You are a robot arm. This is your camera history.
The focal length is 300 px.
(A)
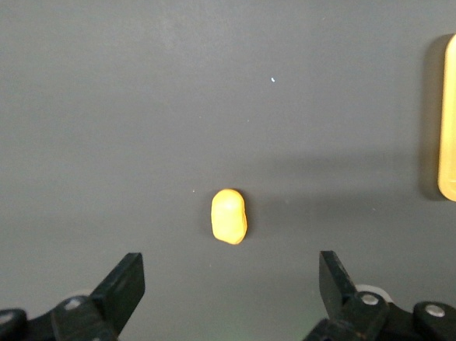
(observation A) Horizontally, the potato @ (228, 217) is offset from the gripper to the left.
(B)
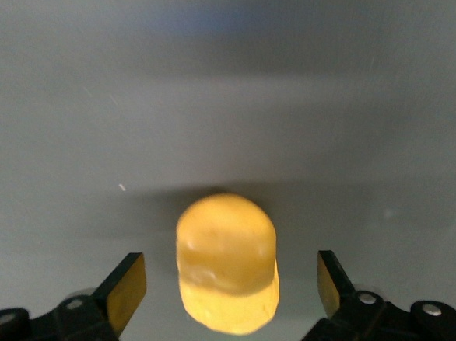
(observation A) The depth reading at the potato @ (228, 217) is 18.7 inches.
